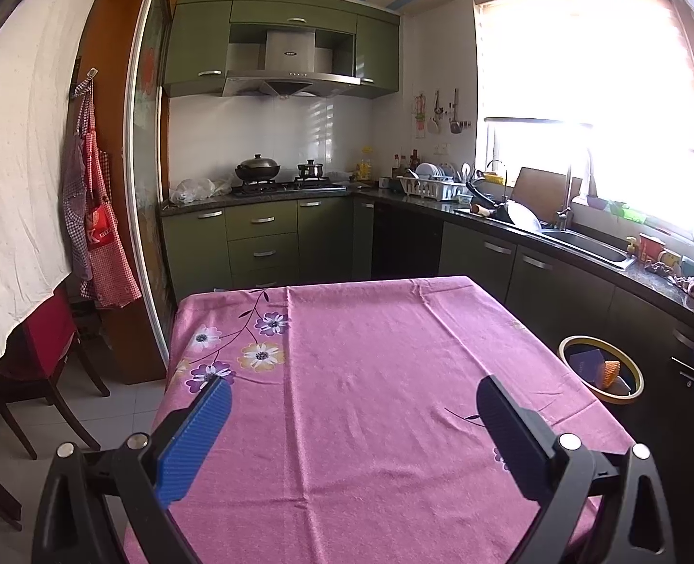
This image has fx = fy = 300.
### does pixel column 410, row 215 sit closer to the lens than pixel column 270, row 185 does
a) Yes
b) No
a

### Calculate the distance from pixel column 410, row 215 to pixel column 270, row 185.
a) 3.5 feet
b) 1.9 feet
a

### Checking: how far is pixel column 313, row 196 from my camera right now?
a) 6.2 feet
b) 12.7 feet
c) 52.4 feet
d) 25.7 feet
a

